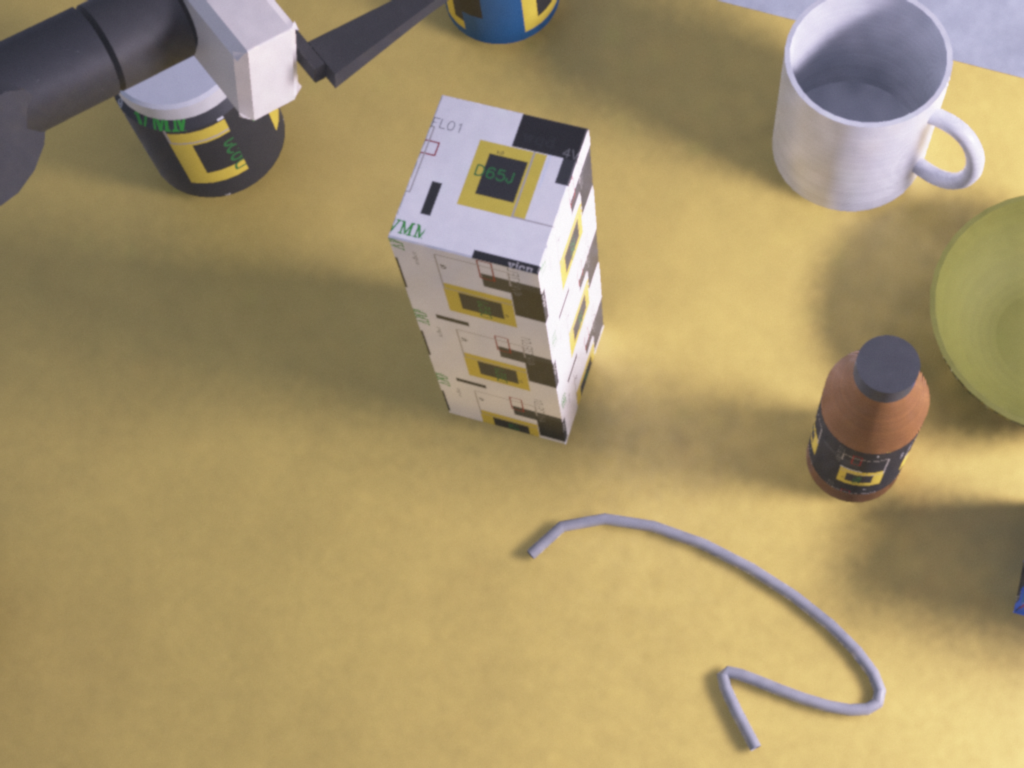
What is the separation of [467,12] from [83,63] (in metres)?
0.35

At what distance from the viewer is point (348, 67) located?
0.68 meters

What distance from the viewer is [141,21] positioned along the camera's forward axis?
0.66 metres

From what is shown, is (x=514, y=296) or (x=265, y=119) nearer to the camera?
(x=514, y=296)

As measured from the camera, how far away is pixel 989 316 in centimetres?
88.2

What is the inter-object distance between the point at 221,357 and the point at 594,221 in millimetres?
266

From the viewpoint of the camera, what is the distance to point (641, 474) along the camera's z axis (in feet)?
2.85

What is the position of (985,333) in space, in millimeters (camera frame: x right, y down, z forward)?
(271, -29, 879)

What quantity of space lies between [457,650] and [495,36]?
387 millimetres

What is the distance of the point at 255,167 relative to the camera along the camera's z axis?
3.093 feet

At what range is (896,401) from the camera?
74.5 cm

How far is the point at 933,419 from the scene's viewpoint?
0.87 metres

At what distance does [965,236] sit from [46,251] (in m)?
0.55

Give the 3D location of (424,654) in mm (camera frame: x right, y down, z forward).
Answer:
(-48, 148, 843)

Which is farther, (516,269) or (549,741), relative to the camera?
(549,741)

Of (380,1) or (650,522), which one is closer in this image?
(650,522)

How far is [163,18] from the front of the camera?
661 millimetres
